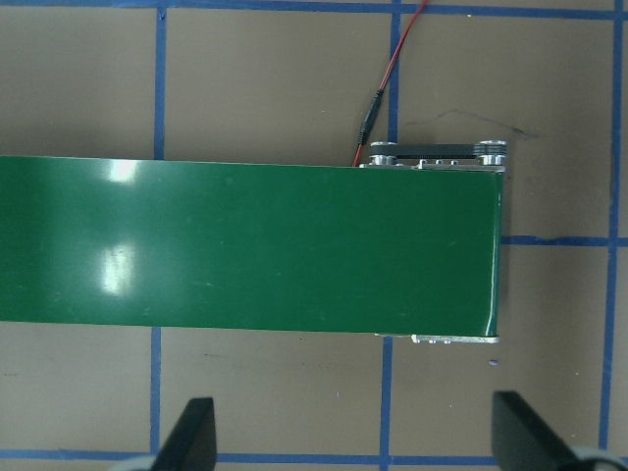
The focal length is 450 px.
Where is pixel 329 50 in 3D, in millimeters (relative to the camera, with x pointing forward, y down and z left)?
(471, -191, -12)

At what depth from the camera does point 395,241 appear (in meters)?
0.413

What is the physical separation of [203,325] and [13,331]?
230 millimetres

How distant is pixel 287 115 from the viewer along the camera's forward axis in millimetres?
473

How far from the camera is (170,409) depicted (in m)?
0.483

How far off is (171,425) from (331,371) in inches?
7.10

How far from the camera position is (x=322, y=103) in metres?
0.473

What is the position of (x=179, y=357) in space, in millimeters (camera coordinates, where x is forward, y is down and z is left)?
(481, 130, 147)

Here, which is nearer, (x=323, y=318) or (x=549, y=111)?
(x=323, y=318)

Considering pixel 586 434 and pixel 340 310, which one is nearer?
pixel 340 310

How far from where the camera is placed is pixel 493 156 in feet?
1.341

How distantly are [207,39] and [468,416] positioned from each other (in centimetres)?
48.5

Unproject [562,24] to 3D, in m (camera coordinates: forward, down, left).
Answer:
(0.474, -0.221, -0.257)

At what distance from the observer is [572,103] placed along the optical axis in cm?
47.8

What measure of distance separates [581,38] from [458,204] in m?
0.241

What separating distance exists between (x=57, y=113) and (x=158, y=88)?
0.108 metres

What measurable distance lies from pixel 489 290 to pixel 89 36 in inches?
18.57

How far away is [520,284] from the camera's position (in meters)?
0.484

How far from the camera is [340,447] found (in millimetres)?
488

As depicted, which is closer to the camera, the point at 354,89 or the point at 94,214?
the point at 94,214

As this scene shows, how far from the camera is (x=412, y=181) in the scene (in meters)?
0.410
